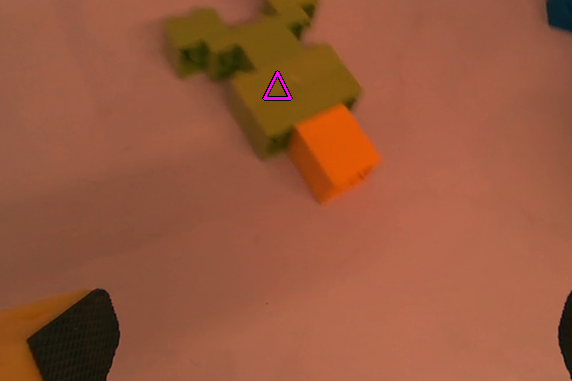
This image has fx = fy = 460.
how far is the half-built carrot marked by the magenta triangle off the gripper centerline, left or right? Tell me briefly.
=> Should be 1.2 inches left.
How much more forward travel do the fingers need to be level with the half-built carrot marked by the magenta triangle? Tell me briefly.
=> About 6.6 inches along the axis.
